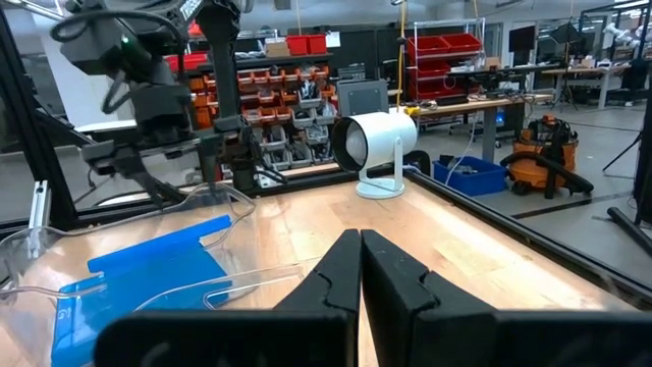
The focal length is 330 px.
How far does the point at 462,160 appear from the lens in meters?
2.779

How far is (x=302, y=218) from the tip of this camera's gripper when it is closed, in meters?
0.491

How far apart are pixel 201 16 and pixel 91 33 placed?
1.103 ft

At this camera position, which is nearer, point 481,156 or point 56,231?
point 56,231

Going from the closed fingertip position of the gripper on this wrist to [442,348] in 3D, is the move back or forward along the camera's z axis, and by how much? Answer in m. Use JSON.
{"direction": "back", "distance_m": 0.061}

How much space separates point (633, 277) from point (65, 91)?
558.9 centimetres

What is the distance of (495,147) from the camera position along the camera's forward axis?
3.018 metres

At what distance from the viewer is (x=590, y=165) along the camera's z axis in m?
3.007

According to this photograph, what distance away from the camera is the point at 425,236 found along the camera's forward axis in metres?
0.493

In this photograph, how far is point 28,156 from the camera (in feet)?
1.928

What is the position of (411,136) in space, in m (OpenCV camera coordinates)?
(0.163, -0.094, 0.652)

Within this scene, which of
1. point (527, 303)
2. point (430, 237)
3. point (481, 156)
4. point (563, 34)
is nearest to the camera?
point (527, 303)

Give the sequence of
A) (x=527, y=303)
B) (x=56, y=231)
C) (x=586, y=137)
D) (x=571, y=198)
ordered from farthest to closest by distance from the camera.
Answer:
(x=586, y=137), (x=571, y=198), (x=56, y=231), (x=527, y=303)

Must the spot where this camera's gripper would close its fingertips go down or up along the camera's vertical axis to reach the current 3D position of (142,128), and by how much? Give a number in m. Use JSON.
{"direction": "up", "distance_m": 0.082}

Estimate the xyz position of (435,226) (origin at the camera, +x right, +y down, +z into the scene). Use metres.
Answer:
(0.168, 0.067, 0.517)

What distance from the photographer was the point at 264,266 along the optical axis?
45.8cm

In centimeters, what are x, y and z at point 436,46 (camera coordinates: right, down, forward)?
(115.8, -147.4, 352.3)

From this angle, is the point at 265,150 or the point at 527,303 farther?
the point at 265,150

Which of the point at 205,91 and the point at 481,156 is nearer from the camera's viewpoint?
the point at 205,91

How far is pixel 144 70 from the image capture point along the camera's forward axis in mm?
386

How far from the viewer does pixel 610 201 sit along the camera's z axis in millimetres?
2331

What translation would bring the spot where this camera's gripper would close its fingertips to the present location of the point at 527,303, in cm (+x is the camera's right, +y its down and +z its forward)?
(19.5, 10.5, 23.0)

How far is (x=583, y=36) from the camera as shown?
4.528 metres

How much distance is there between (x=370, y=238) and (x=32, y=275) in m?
0.621

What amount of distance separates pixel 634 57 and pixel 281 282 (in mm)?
6161

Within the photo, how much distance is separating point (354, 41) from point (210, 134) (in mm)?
4450

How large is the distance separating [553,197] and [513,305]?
2.622 meters
